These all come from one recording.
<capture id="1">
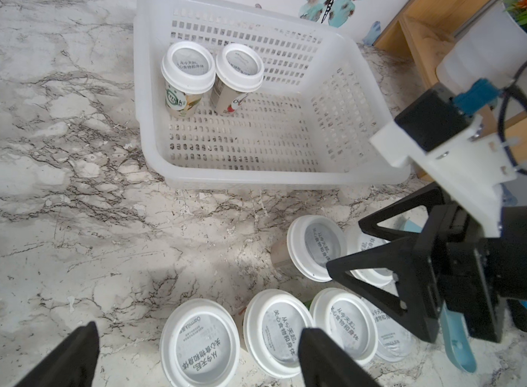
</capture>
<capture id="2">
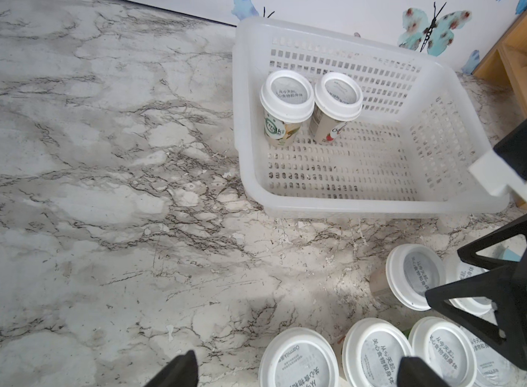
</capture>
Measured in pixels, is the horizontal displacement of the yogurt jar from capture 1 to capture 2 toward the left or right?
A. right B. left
A
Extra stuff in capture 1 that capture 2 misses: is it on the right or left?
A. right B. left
A
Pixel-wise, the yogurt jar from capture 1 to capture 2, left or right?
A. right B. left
A
